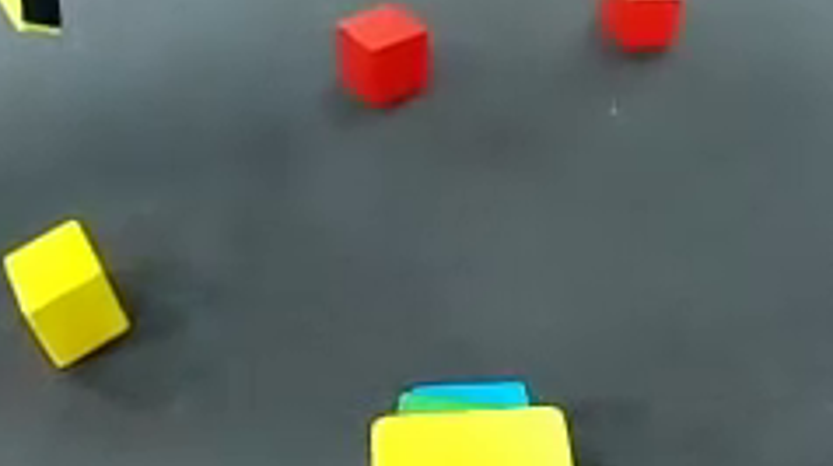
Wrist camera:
**Does reaching the yellow cube near (57,282) with the camera take a longer move than reaching the red cube near (379,43)?**
No

**If a banner gradually covered the image from the bottom up, which of the yellow cube near (57,282) or the red cube near (379,43) would be hidden first?**
The yellow cube

**To grab the yellow cube near (57,282) from the side while staying clear of the red cube near (379,43), approach from its right or left side, camera's view?**
Left

**If the yellow cube near (57,282) is the target, which direction of camera turn would correct the aim, right or left?**
Left

**Reading the photo row by row from the bottom, which of the red cube near (379,43) or the yellow cube near (57,282) would you reach first?**
The yellow cube

